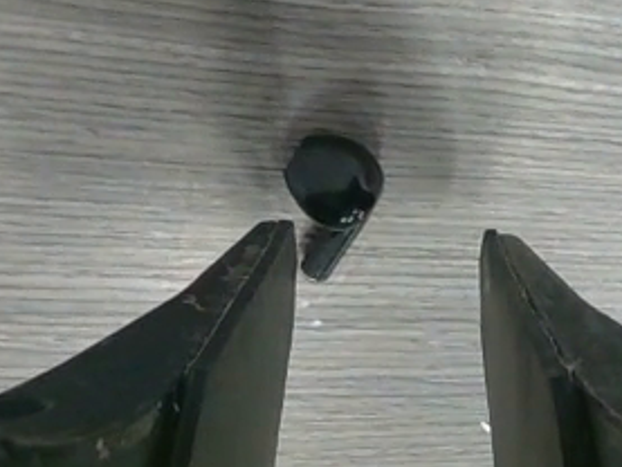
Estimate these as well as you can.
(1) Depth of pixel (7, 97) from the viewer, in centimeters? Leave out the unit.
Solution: 13.6
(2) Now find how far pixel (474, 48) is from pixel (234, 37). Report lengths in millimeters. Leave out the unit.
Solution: 38
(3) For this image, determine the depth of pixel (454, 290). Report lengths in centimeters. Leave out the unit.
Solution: 17.9
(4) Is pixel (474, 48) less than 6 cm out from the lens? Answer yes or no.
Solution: No.
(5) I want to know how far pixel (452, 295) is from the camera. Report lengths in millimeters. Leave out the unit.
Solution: 180
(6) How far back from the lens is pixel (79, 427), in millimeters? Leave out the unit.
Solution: 69
